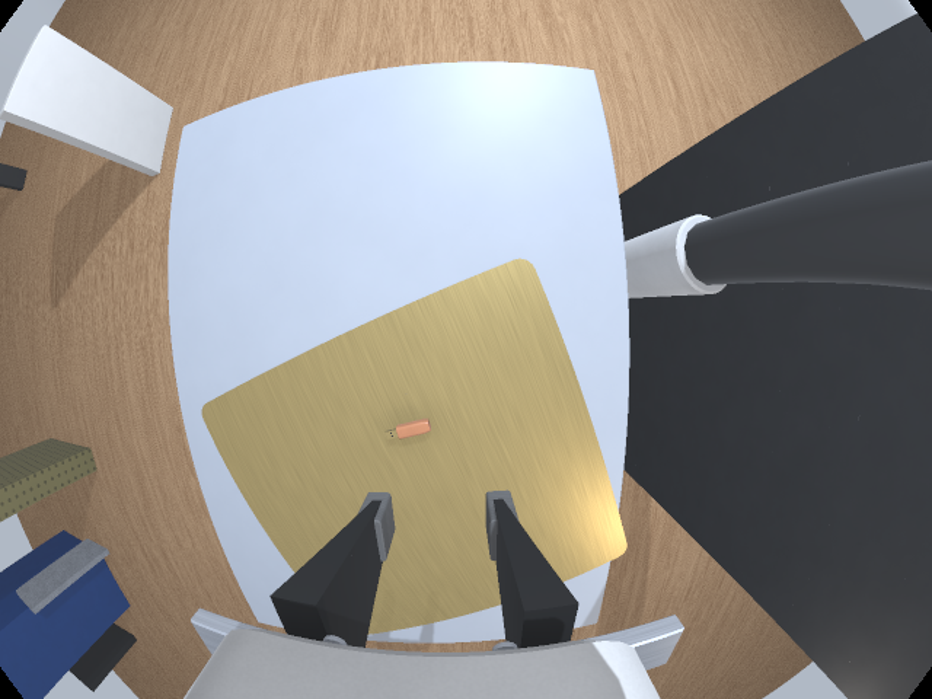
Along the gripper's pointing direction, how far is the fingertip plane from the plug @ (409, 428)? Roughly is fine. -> About 8 in, forward only.
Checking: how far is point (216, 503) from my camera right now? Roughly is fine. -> 14 in, roughly.
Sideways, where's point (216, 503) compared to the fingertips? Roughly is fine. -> 12 in to the left.
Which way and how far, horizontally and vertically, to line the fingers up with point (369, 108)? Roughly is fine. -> The offset is 3 in to the left and 12 in up.
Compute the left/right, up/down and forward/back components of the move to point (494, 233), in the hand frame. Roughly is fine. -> 2 in to the right, 6 in up and 8 in forward.
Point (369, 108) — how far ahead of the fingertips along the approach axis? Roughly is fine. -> It's 8 in.
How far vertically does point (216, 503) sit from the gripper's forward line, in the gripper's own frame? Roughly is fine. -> Go 6 in down.
